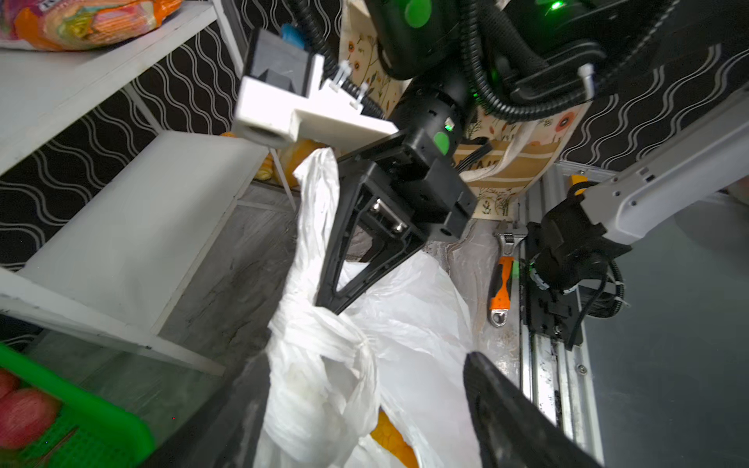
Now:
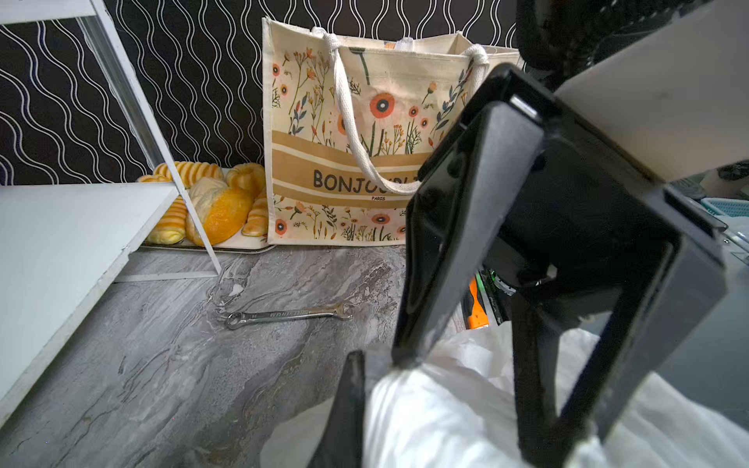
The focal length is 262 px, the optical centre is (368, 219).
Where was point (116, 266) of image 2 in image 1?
[230, 208]
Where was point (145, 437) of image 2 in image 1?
[245, 313]
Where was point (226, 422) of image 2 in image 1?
hidden
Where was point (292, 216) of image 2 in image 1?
hidden
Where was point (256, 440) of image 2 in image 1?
hidden
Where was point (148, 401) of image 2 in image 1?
[247, 291]
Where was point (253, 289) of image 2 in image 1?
hidden
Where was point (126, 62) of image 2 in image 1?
[236, 51]
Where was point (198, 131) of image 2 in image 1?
hidden
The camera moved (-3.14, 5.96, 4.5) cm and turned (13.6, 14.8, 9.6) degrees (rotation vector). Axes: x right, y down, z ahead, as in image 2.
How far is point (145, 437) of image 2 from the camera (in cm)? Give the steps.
Same point in image 1: (245, 313)
Lens distortion: small, but non-square pixels can throw off triangulation
Depth by eye ~ 27.2 cm
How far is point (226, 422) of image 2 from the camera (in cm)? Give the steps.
Same point in image 1: hidden, so can't triangulate
Depth by eye ~ 28.3 cm
